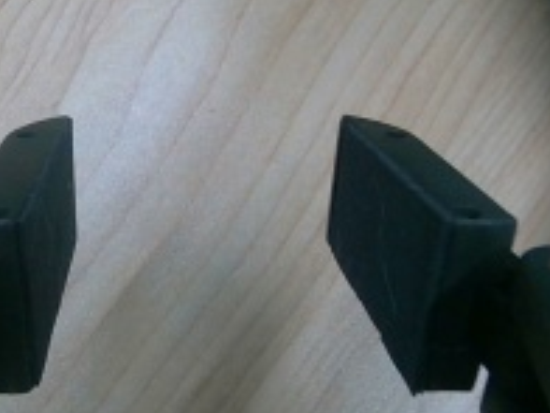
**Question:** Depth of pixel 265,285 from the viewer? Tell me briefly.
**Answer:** Maybe 12.8 centimetres.

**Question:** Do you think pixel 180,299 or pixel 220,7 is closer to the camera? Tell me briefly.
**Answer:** Pixel 180,299, I think.

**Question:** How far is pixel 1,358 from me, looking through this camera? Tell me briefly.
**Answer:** Estimated at 7.4 centimetres.

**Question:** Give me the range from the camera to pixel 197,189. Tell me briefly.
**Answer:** 13.4 centimetres, roughly.

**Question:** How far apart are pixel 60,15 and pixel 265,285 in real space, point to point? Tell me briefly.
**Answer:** It comes to 8.5 centimetres.

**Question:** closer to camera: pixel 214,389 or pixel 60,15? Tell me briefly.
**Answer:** Going with pixel 214,389.

